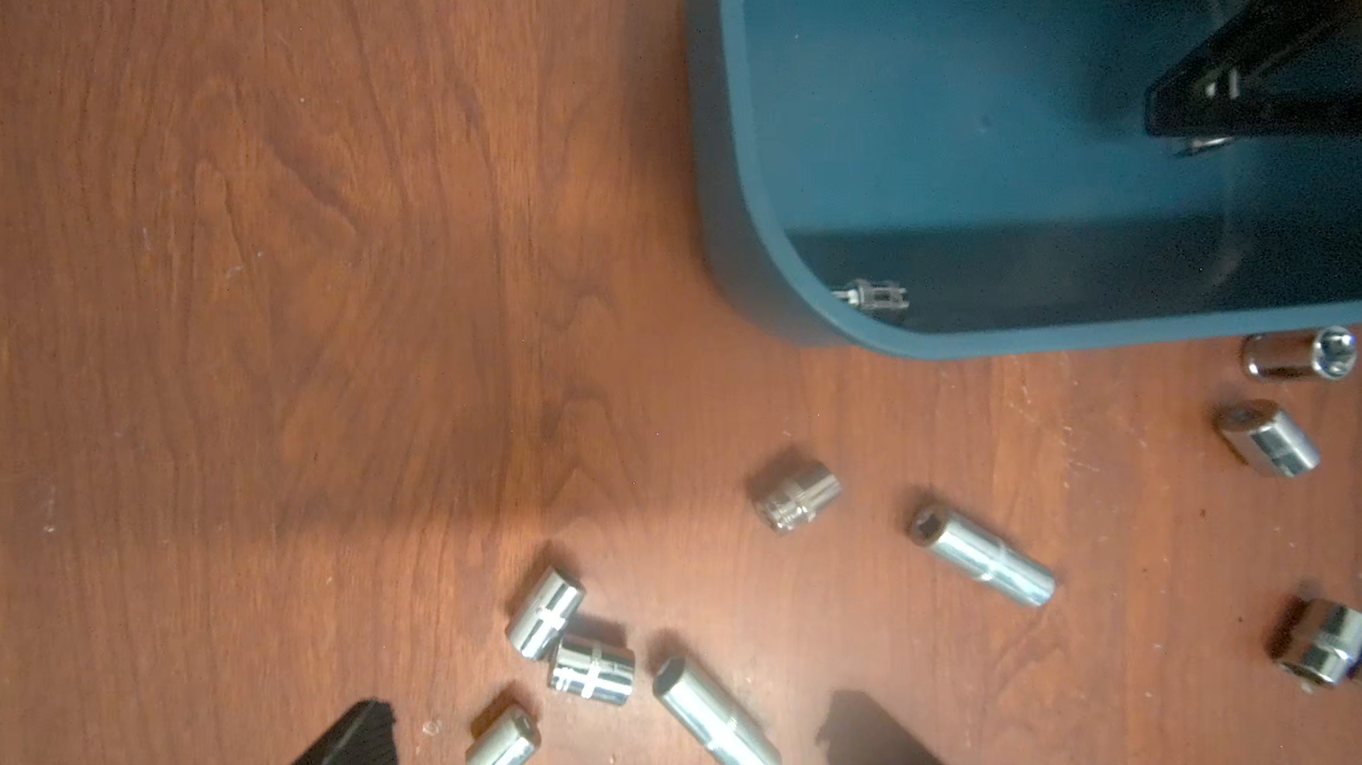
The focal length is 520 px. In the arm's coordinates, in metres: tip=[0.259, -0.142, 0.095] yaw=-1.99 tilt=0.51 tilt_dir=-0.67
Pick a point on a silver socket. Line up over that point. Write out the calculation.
Silver socket: pixel (945, 531)
Going straight down, the gripper lands at: (584, 570)
Offset right in the image ≈ 0.125 m
Offset up in the image ≈ 0.013 m
Image right, in the arm's axes = (cos(yaw), sin(yaw)) = (cos(-1.99), sin(-1.99)) = (-0.407, -0.913)
Image up, in the arm's axes = (-sin(yaw), cos(yaw)) = (0.913, -0.407)
Move = offset right × image right + offset up × image up = 0.125 × (-0.407, -0.913) + 0.013 × (0.913, -0.407) = (-0.039, -0.119) m
Goal = tip + move = (0.259, -0.142) + (-0.039, -0.119) = (0.220, -0.261) m
Distance to move = √((-0.039)² + (-0.119)²) = 0.125 m
Lined up to begin with (within 0.02 m)? 0.125 ≥ 0.02, so no
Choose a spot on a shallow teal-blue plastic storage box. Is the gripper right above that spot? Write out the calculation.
Shallow teal-blue plastic storage box: pixel (924, 146)
Going straight down, the gripper lands at: (584, 570)
Offset right in the image ≈ 0.125 m
Offset up in the image ≈ 0.143 m
Image right, in the arm's axes = (cos(yaw), sin(yaw)) = (cos(-1.99), sin(-1.99)) = (-0.407, -0.913)
Image up, in the arm's axes = (-sin(yaw), cos(yaw)) = (0.913, -0.407)
Move = offset right × image right + offset up × image up = 0.125 × (-0.407, -0.913) + 0.143 × (0.913, -0.407) = (0.080, -0.172) m
Goal = tip + move = (0.259, -0.142) + (0.080, -0.172) = (0.339, -0.314) m
Distance to move = √(0.080² + (-0.172)²) = 0.190 m
Lined up (within 0.02 m)? 0.190 ≥ 0.02, so no
